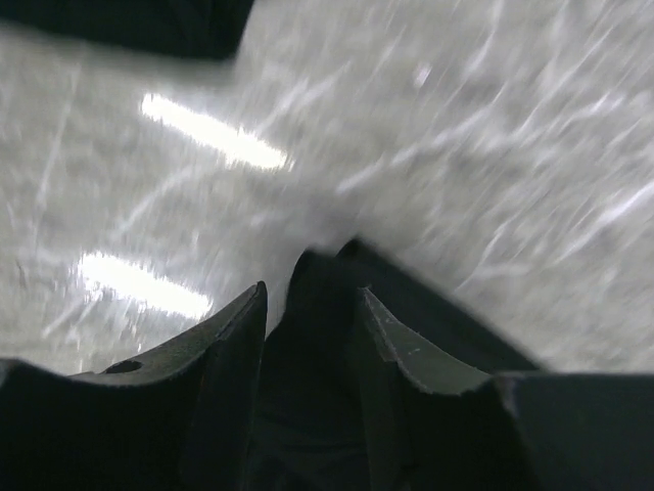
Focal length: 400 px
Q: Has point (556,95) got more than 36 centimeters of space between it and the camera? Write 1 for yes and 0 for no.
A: 0
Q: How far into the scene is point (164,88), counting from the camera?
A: 17.2 centimeters.
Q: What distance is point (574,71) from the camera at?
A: 19.7 centimeters.
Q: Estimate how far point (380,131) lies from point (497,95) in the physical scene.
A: 6.1 centimeters.
